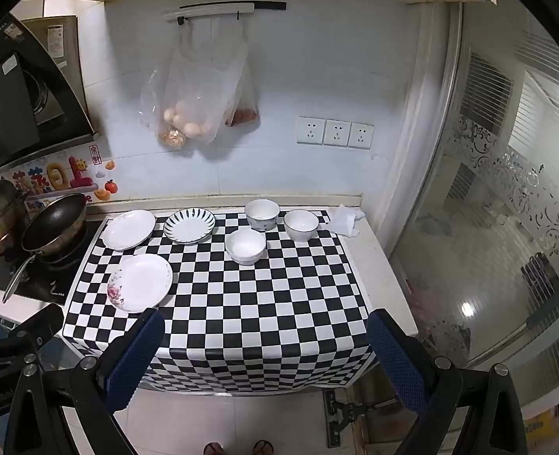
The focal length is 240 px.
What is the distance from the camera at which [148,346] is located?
0.283ft

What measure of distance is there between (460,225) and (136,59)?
39.43 inches

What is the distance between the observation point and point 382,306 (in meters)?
0.572

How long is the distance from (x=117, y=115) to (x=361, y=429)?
5.072 ft

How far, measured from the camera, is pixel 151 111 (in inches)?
19.97

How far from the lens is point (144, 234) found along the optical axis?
2.326 ft

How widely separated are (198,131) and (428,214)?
71.2cm

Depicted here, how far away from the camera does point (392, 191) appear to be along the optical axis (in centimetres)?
71.4

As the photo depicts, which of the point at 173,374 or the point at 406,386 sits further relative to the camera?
the point at 173,374

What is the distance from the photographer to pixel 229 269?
0.634 m

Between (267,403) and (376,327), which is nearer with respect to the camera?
(376,327)

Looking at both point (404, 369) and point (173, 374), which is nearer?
point (404, 369)

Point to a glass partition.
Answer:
[504,209]

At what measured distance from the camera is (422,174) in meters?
0.625

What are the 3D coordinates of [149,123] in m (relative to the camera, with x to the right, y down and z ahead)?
(-0.339, -0.282, 0.533)

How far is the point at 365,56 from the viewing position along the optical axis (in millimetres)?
542

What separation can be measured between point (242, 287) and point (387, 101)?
2.310 feet

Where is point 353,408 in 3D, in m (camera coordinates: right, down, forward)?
(0.288, 0.664, 0.686)
